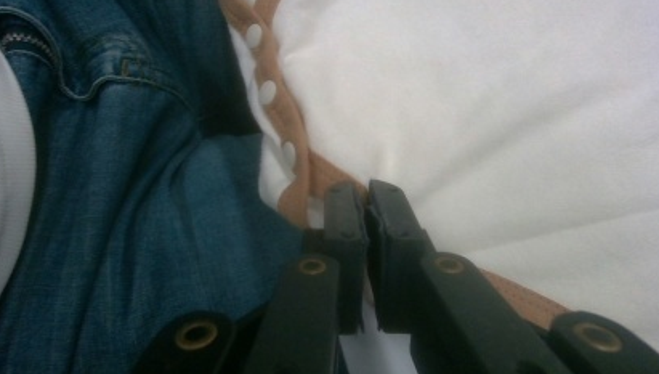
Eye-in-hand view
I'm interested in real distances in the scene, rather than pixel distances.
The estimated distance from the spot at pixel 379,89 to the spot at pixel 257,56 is 5 cm.
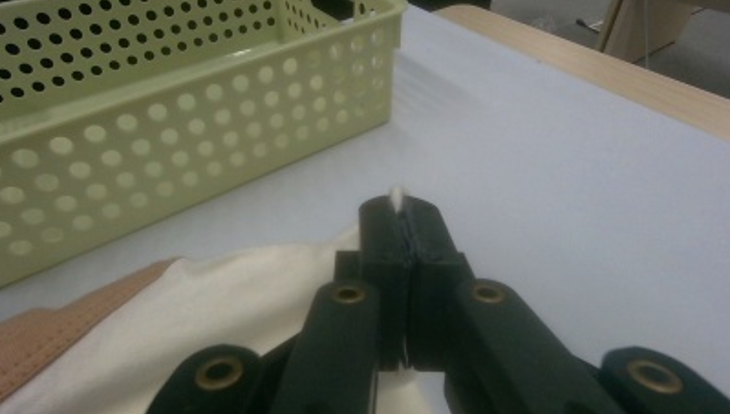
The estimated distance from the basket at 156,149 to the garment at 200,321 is 9 cm.
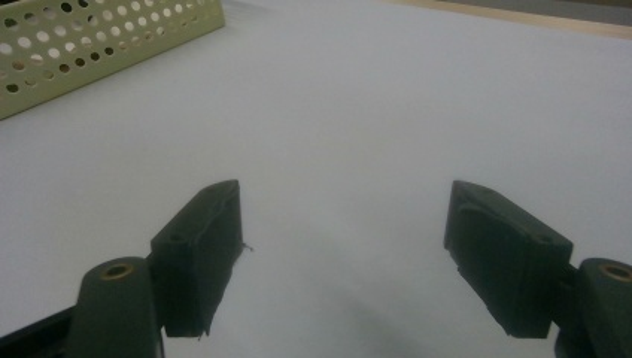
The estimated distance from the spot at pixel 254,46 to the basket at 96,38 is 16 cm.
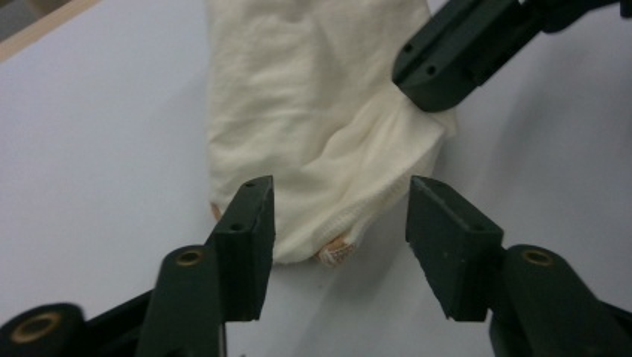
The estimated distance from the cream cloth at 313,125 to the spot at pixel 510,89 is 14 cm.
